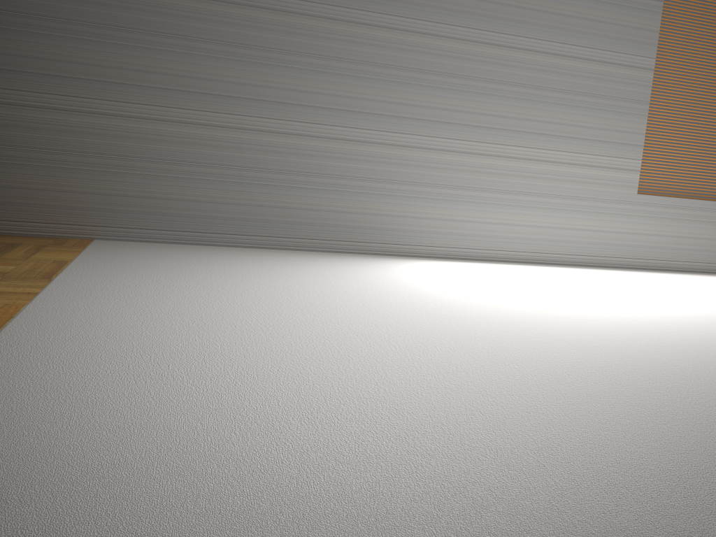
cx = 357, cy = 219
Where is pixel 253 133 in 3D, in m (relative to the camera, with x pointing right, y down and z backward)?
(-0.76, -0.62, -4.49)

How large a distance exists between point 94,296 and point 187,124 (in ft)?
6.18

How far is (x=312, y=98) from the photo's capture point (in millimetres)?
4574

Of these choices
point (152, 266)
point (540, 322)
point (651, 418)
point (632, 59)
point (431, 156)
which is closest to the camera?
point (651, 418)

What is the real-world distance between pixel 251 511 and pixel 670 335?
2556 mm

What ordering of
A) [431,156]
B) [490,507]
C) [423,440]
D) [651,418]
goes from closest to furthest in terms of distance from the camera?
[490,507] → [423,440] → [651,418] → [431,156]

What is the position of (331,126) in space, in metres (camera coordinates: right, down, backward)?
(-0.20, -0.69, -4.64)

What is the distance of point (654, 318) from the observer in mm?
3460

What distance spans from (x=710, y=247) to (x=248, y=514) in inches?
222

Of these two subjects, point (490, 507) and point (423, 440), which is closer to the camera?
point (490, 507)

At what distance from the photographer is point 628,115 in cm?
529

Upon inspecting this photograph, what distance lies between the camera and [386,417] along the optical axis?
1752mm

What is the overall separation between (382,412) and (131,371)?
0.79m

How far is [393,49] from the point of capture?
469 centimetres

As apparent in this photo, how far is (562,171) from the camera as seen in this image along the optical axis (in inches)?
204

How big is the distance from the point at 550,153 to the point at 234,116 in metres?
2.59

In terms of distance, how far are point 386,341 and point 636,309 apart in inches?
76.2

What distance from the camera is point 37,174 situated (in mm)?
4156

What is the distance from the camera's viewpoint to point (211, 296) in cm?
299

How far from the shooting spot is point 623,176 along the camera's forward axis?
534cm

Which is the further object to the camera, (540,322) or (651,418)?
(540,322)

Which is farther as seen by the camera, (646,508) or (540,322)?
(540,322)

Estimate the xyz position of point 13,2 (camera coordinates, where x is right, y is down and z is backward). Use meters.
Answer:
(-2.23, -1.40, -4.00)
